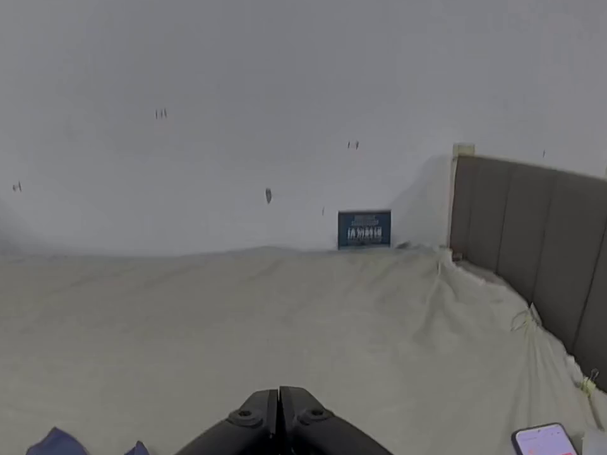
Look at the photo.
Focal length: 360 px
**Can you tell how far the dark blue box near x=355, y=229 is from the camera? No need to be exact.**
Approx. 46 inches.

